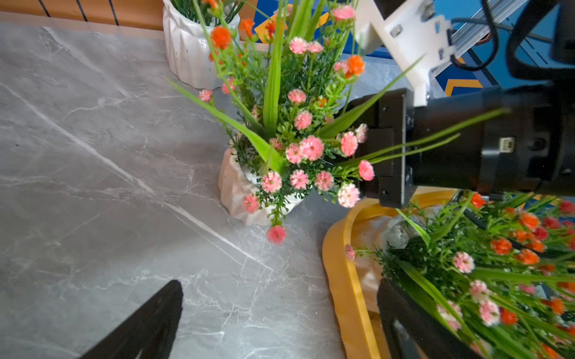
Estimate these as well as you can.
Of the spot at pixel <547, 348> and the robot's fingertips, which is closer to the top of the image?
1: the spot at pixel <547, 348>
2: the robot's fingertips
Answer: 2: the robot's fingertips
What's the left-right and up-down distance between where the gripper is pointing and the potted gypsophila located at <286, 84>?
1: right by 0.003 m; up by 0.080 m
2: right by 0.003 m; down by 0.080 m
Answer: 1: right by 0.003 m; up by 0.080 m
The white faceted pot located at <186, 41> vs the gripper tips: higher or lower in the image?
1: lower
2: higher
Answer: 2: higher
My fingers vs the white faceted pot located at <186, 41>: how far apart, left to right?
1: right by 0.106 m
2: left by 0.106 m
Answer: 2: left by 0.106 m
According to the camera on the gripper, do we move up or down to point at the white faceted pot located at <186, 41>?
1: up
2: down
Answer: 1: up
